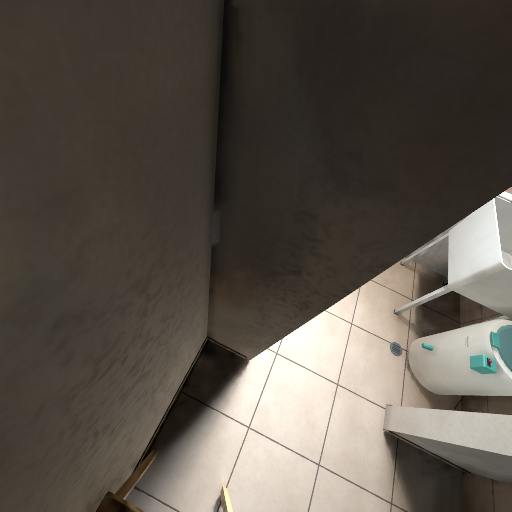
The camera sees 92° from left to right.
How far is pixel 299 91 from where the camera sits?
0.830 feet

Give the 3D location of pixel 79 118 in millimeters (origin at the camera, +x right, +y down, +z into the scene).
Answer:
(-105, -82, 147)

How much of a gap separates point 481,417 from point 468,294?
705 mm

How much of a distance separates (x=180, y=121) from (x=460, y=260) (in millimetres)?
1860

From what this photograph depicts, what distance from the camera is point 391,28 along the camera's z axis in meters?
0.192

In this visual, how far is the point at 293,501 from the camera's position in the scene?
1312 millimetres

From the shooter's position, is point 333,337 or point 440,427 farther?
point 333,337

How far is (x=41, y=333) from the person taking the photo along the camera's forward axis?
199 mm

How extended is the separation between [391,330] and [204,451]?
4.979 ft

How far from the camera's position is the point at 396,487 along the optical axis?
1.425 meters

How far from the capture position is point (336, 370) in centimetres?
167.6

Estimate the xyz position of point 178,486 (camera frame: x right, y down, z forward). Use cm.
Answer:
(-39.6, 117.9, 125.8)

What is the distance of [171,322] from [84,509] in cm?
54.0

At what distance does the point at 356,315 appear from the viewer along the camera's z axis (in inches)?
74.82

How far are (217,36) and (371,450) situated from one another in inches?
79.19

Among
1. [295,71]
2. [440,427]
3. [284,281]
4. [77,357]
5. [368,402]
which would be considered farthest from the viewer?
[368,402]

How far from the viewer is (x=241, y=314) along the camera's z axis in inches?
36.21

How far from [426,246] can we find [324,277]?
1.920 metres

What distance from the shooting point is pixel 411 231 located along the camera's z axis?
0.329 metres

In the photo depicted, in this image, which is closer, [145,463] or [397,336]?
[145,463]

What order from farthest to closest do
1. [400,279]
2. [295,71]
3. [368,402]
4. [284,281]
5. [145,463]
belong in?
[400,279], [368,402], [145,463], [284,281], [295,71]

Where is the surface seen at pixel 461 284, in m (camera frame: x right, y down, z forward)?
(1.214, 0.168, 1.453)
